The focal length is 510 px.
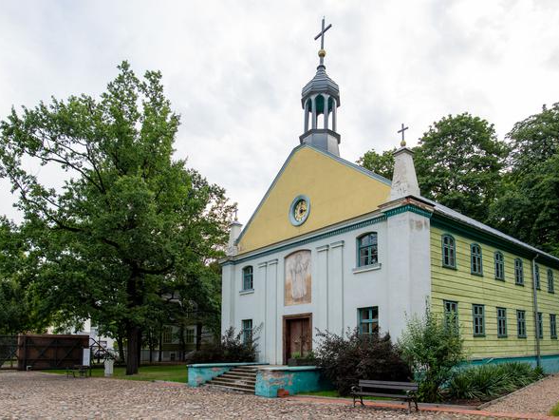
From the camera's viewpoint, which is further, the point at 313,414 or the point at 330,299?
the point at 330,299

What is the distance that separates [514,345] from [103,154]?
2006cm

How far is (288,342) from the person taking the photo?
20.8 meters

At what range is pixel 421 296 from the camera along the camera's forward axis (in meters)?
15.8

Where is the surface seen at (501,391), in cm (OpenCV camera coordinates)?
(644, 524, 1464)

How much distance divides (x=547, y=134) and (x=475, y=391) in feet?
82.1

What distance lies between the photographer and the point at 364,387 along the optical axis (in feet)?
47.0

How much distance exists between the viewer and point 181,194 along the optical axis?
24.3 metres

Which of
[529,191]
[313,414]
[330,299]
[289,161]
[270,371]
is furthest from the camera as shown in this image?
[529,191]

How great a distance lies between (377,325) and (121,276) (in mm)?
12891

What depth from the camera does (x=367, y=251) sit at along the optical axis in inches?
699

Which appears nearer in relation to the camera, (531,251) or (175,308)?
(531,251)

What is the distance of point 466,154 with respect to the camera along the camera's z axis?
118 ft

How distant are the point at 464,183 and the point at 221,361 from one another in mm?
22203

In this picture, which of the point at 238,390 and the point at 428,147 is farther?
the point at 428,147

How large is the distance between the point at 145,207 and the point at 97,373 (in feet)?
33.4

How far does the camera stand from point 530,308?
22.6 metres

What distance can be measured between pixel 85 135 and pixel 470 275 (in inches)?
692

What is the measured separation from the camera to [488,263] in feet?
65.5

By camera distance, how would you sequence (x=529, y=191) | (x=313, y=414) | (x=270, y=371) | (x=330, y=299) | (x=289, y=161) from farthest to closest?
(x=529, y=191)
(x=289, y=161)
(x=330, y=299)
(x=270, y=371)
(x=313, y=414)

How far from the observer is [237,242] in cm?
2537

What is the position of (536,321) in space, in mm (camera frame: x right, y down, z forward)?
(11563, 5014, 22686)

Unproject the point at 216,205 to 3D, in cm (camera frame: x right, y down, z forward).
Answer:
(-471, -32, 3798)
